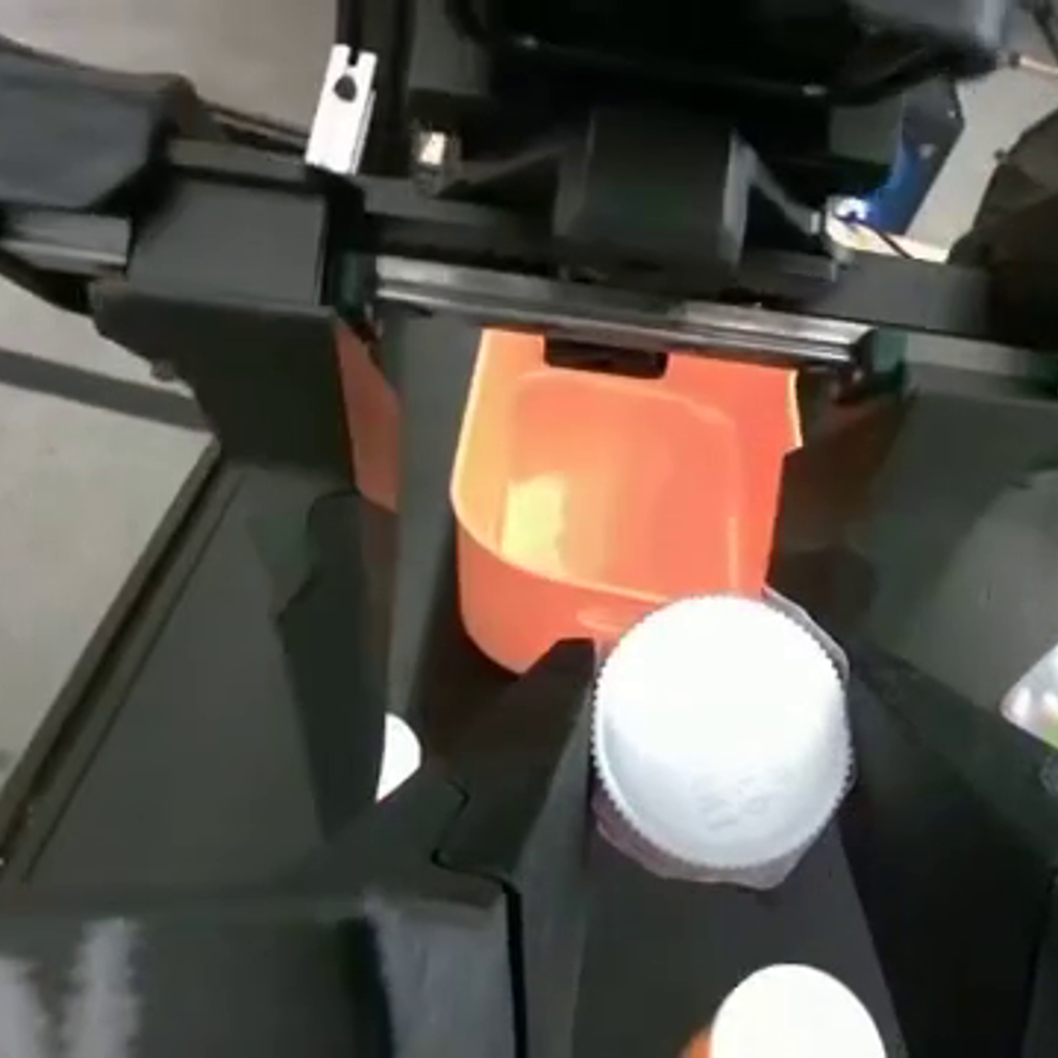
Jaw opening for the white cap at (718, 700)? Roughly is fine.
Answer:
1 inch
Between the opaque orange plastic bin and the white cap at (718, 700), which is nearer the lens?
A) the white cap
B) the opaque orange plastic bin
Answer:
A
Taking depth into account, what's the distance between the white cap at (718, 700) and the opaque orange plastic bin at (615, 489)?
A) 14 inches
B) 8 inches
C) 39 inches
D) 23 inches
Answer:
A
